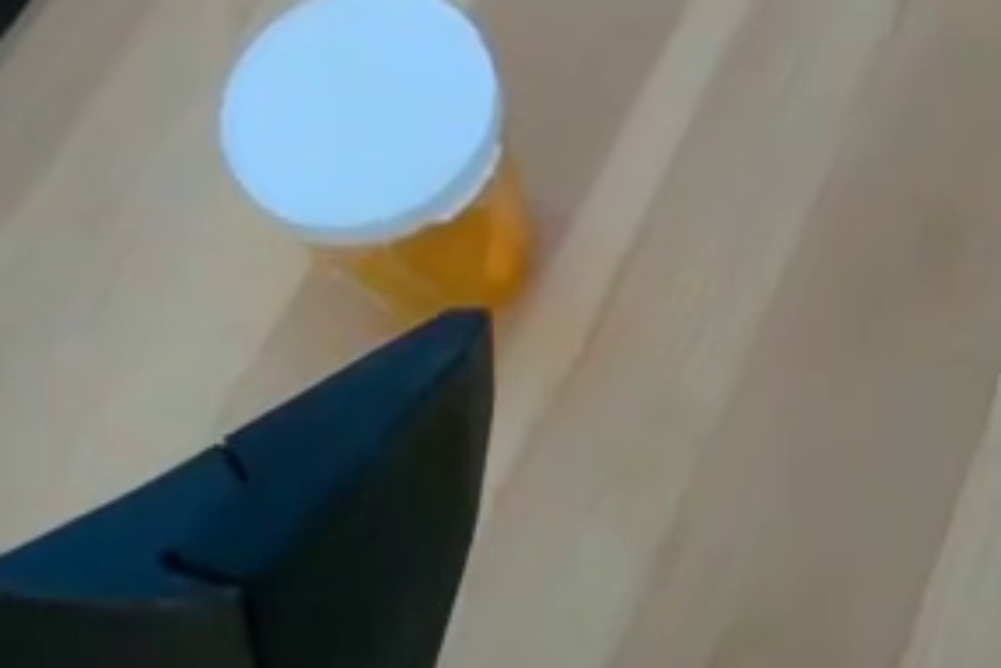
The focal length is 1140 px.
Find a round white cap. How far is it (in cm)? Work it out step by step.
Location: (362, 117)
Edge pixels: (222, 113), (498, 113)
Span in the image = 498 - 222 = 276 px
Actual span: about 4.6 cm
Distance from the camera = focal length * actual span / span in the image = 1140 * 4.6 / 276 = 19.0 cm
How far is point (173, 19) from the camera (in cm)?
27.0
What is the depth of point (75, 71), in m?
0.27
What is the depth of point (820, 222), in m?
0.24
